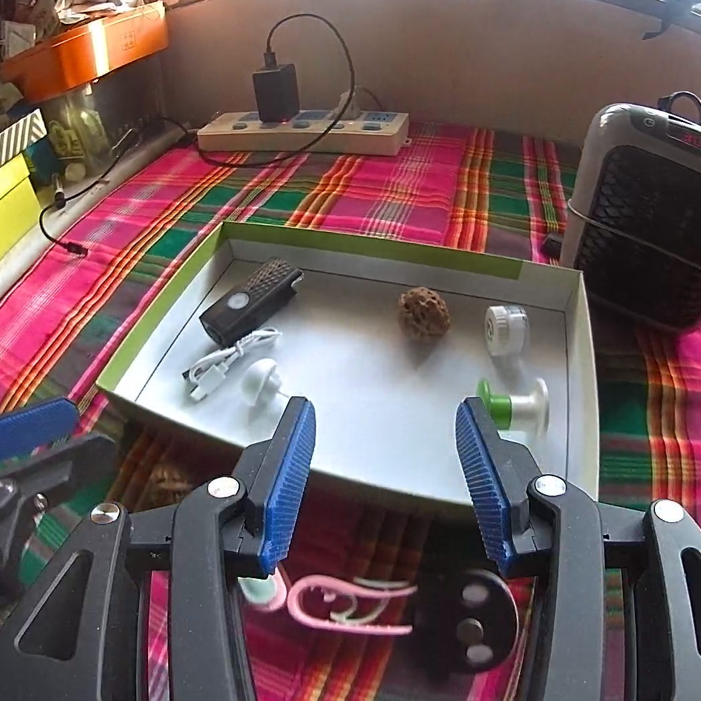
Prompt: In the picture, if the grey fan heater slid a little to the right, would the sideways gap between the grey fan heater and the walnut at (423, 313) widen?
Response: yes

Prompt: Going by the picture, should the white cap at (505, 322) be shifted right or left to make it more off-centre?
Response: right

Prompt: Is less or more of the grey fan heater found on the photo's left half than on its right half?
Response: less

